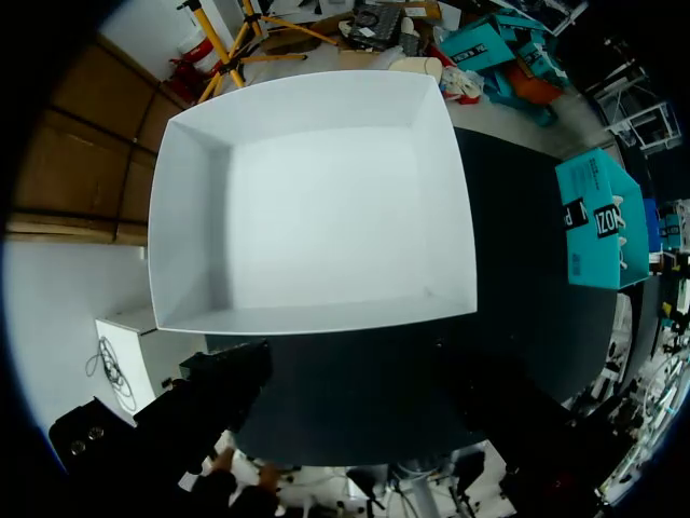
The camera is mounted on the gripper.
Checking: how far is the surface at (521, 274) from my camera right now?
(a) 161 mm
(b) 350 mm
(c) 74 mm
b
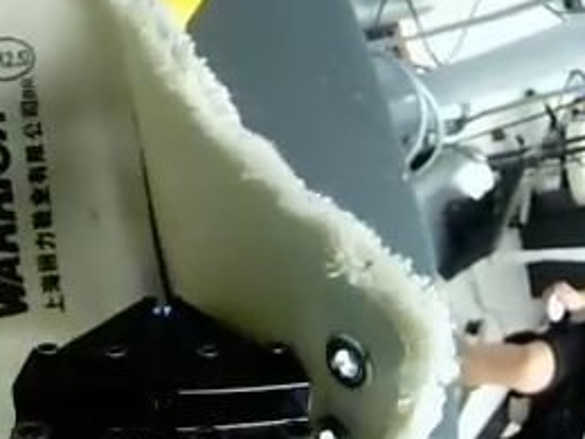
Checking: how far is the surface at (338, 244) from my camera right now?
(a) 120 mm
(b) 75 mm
b
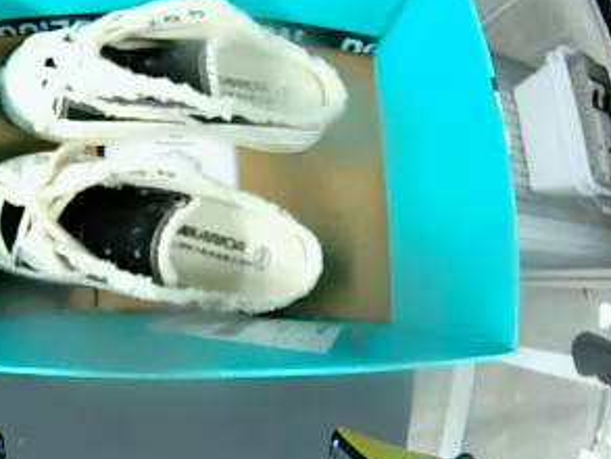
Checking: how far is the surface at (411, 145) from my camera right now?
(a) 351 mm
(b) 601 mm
a
